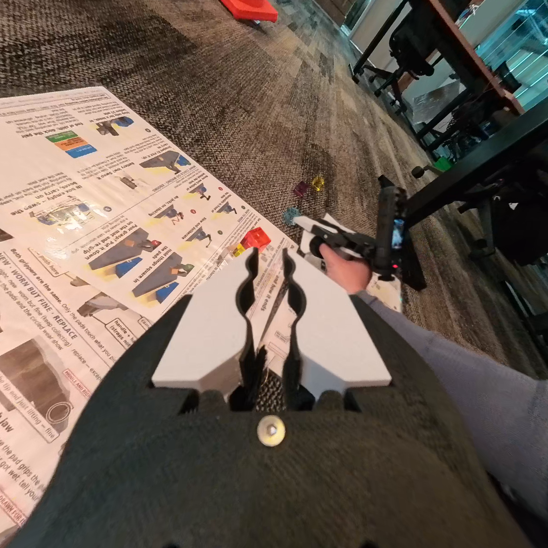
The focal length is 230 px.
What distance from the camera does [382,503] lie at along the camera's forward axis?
1.60 inches

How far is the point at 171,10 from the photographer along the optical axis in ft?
2.24

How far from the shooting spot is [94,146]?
1.062 feet

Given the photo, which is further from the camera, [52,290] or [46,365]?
[52,290]

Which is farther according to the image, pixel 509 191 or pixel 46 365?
pixel 509 191

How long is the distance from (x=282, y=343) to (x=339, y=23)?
672.5 centimetres

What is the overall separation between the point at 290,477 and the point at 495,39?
7544 mm

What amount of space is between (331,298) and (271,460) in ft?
0.20

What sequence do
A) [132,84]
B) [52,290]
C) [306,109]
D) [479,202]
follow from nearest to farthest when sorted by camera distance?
[52,290] → [132,84] → [306,109] → [479,202]

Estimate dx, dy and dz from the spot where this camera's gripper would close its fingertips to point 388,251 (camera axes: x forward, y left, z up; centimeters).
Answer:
(16.5, -15.7, 1.6)

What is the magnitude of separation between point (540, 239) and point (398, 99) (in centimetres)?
243.3

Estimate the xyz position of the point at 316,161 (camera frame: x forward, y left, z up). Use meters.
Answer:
(0.731, -0.137, 0.358)

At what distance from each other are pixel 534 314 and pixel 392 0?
6.05 m

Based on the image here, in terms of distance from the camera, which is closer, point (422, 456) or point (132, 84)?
point (422, 456)

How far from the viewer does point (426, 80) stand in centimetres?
474.4

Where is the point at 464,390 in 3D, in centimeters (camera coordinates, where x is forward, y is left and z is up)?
(24.0, -19.9, -12.2)

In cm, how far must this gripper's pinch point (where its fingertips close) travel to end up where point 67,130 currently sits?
37.1

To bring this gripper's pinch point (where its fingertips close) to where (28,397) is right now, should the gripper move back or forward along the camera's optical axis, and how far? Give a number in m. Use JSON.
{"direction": "forward", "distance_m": 0.031}

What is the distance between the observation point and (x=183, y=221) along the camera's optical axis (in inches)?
13.56

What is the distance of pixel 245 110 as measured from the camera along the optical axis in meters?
0.63

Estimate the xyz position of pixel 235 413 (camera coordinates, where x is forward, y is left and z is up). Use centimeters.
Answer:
(5.4, 0.9, -3.2)

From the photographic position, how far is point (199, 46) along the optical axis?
0.66 meters

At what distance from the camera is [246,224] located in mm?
415

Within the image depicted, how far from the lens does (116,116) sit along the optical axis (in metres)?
0.37

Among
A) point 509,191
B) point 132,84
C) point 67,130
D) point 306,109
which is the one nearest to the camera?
point 67,130

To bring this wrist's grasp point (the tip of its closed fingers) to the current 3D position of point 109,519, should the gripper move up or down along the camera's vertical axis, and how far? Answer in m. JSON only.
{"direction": "down", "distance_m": 0.057}

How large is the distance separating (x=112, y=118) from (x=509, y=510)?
2.238ft
